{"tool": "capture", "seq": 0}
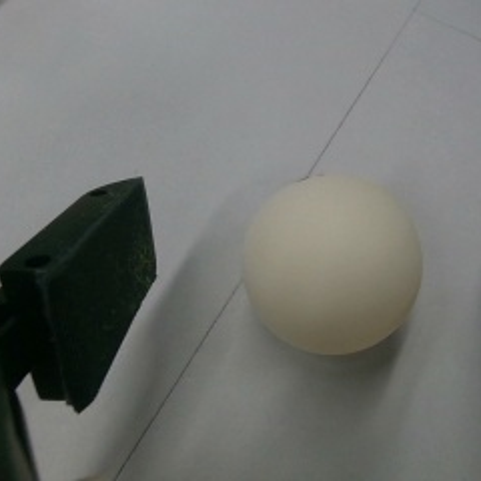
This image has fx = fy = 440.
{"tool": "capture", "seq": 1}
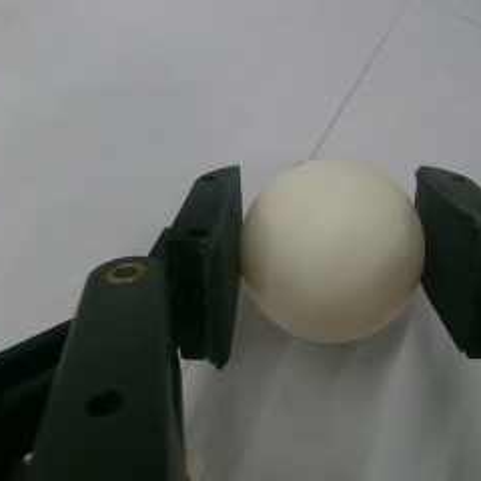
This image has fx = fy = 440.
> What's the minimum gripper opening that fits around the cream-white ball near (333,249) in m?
0.039 metres
